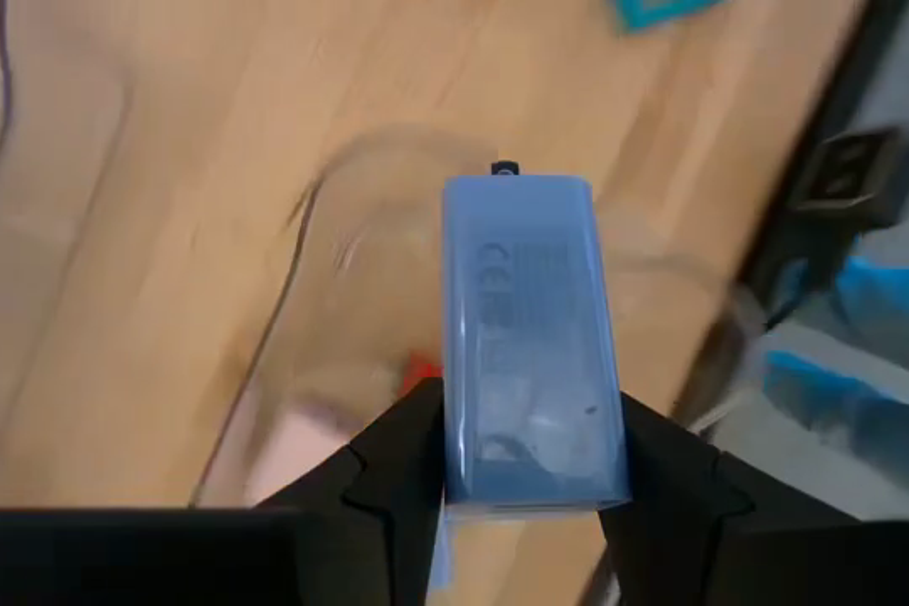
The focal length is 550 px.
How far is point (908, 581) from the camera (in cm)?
3.7
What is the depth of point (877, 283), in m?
0.330
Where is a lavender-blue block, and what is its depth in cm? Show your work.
Position in the image: (526, 337)
Edges: (522, 176), (539, 512)
Apparent size = √((539 − 522)² + (512 − 176)²) = 336 px
Actual size ≈ 5.5 cm
Distance = focal length × actual size / apparent size = 550 × 5.5 / 336 = 9.0 cm
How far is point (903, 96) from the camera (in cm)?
32.4
